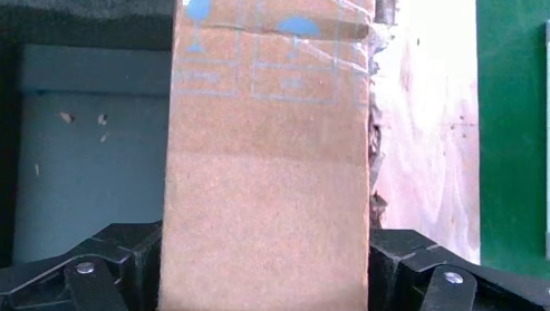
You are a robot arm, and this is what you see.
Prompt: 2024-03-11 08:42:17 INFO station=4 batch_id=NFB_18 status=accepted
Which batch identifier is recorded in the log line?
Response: The identifier is NFB_18.

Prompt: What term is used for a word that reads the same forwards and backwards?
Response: Such a word is called a palindrome.

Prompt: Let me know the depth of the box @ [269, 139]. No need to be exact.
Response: Approximately 5 in.

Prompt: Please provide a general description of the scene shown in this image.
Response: A brown cardboard item with faint blue printing occupies the centre of the view, between the black jaws of a gripper. To its left is a dark recessed area containing a few small light-coloured bits, and to its right are a pale, wood-like surface and a green area.

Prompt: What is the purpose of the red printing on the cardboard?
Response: The printing on the cardboard is blue rather than red, and its purpose is not clear.

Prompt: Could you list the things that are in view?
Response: In view are a piece of brown cardboard packaging, two black gripper jaws, a dark recessed area with small bits in it, a pale wood-like surface and a green surface.

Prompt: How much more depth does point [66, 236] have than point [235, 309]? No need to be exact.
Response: Looks like 12 in.

